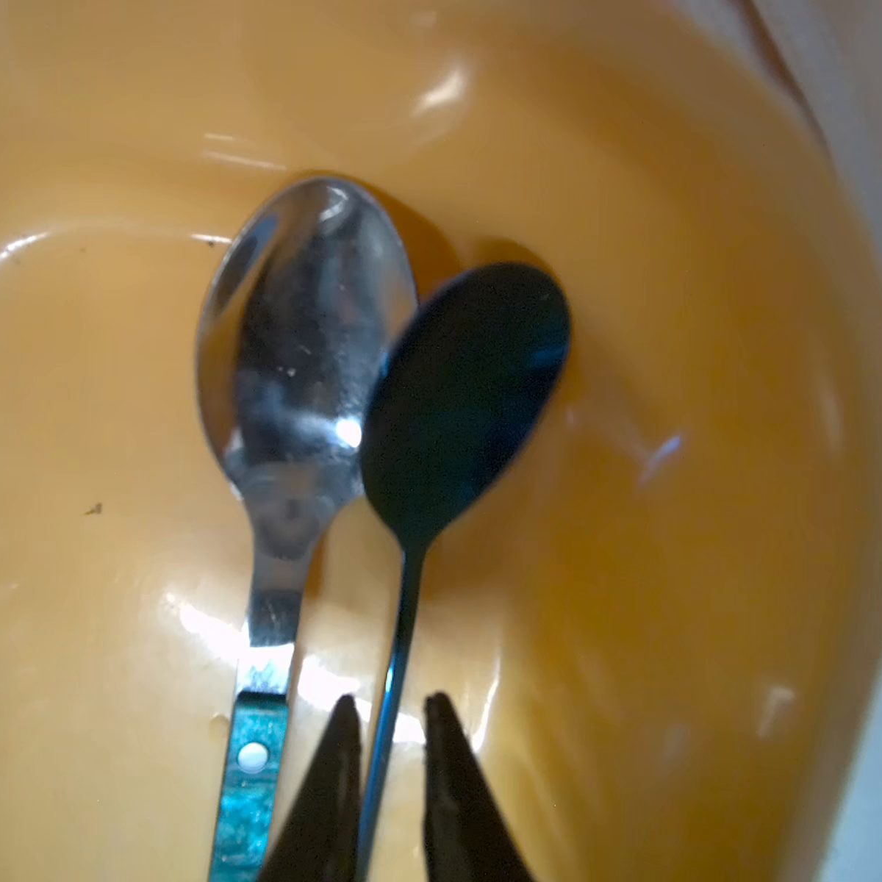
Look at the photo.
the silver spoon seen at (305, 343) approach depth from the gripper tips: 2.0 cm.
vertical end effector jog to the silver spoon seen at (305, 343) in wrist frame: Up by 6.4 cm.
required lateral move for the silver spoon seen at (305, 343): Left.
